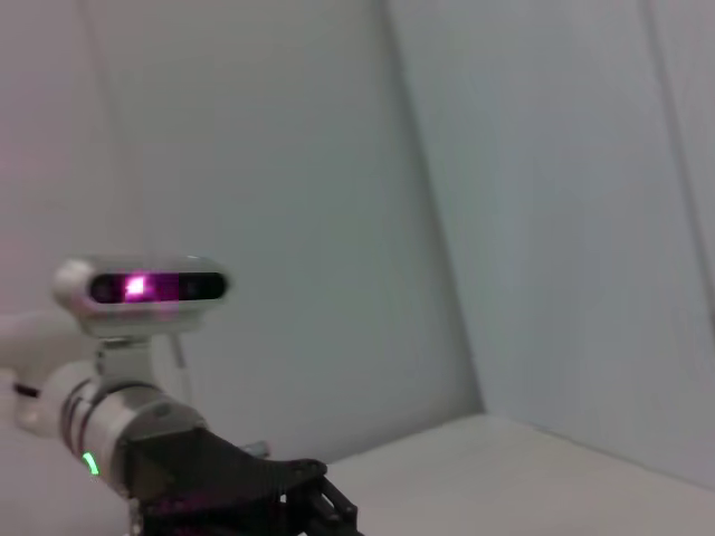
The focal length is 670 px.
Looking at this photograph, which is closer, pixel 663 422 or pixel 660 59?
pixel 660 59

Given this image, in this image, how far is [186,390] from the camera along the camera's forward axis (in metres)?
0.779

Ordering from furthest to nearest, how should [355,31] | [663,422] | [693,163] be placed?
[355,31], [663,422], [693,163]

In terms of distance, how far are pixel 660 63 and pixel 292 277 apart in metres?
0.460

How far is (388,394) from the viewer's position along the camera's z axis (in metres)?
0.862

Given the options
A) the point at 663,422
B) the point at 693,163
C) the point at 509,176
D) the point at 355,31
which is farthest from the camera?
the point at 355,31

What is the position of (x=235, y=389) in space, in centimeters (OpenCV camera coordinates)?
(-15.2, 14.0, 79.7)

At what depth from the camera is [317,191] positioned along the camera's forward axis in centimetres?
82.4

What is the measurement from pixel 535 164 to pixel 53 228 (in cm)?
51.0

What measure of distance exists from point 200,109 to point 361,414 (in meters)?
0.415

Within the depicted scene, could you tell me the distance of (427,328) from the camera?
2.883 feet

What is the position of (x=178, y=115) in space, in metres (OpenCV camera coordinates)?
(-0.211, -0.175, 0.768)

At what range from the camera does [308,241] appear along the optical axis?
823 mm

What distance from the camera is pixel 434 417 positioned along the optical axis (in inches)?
34.77

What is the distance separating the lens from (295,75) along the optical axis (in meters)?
0.810

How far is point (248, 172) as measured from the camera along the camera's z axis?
0.795 meters

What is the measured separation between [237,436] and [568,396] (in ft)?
1.243

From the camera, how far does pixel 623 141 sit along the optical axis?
58.1 cm

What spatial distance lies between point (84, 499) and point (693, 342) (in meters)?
0.635

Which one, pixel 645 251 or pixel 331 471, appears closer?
pixel 645 251

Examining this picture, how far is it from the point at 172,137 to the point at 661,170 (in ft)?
1.670

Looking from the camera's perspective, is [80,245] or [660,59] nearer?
[660,59]

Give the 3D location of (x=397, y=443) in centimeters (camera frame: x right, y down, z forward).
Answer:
(4.1, 21.9, 85.1)
